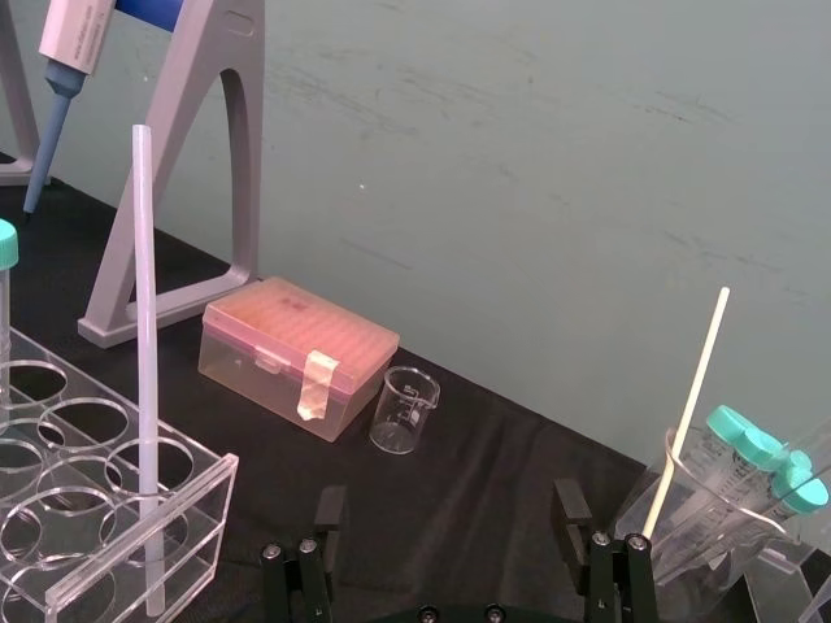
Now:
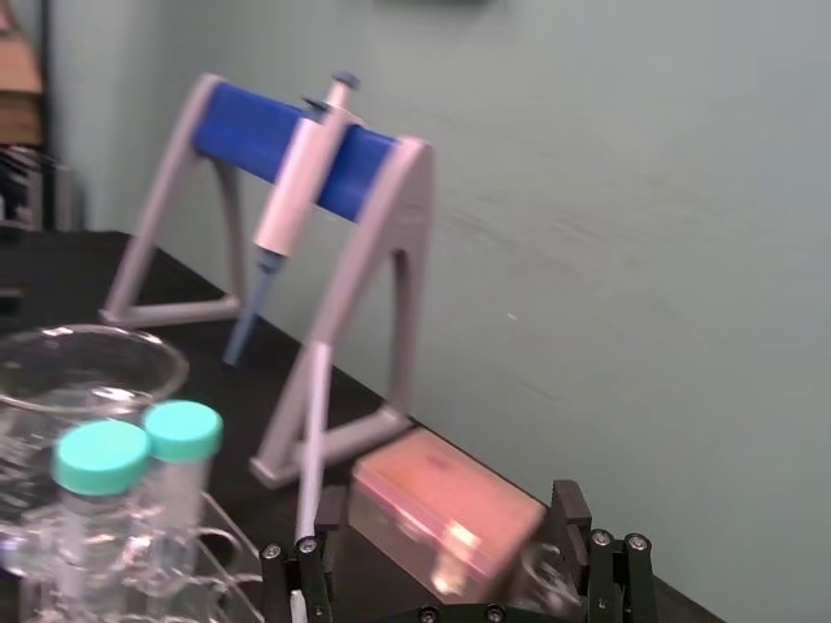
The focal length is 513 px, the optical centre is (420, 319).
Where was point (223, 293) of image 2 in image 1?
[14, 159]
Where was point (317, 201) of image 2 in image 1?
[115, 5]
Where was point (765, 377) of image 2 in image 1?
[587, 228]
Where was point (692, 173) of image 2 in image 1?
[529, 29]
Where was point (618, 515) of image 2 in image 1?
[466, 369]
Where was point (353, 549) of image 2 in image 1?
[210, 396]
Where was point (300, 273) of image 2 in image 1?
[113, 147]
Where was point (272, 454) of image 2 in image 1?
[101, 311]
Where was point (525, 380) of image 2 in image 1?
[376, 251]
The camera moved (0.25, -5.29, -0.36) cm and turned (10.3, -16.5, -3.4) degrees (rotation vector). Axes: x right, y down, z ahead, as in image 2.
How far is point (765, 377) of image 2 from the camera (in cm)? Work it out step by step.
Match in image 1: (587, 228)
Lens distortion: small
With the camera's turn undone = (587, 228) rotated by (-10.3, 16.5, 3.4) degrees = (772, 331)
Disparity in y = 331 - 377 = -46 px
Pixels from centre = 331 - 319 = 12 px
Depth = (focal length × move down - pixels from centre × move ahead) / disparity = (513 × (-5.29) - 12 × (-0.36)) / (-46) = (-2713.77 - (-4.32)) / (-46) = -2709.45 / (-46) = 58.9 cm
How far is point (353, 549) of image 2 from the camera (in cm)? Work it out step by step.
Match in image 1: (210, 396)
Lens distortion: small
With the camera's turn undone = (210, 396) rotated by (-10.3, 16.5, 3.4) degrees = (357, 477)
Disparity in y = 477 - 549 = -72 px
Pixels from centre = 477 - 319 = 158 px
Depth = (focal length × move down - pixels from centre × move ahead) / disparity = (513 × (-5.29) - 158 × (-0.36)) / (-72) = (-2713.77 - (-56.88)) / (-72) = -2656.89 / (-72) = 36.9 cm
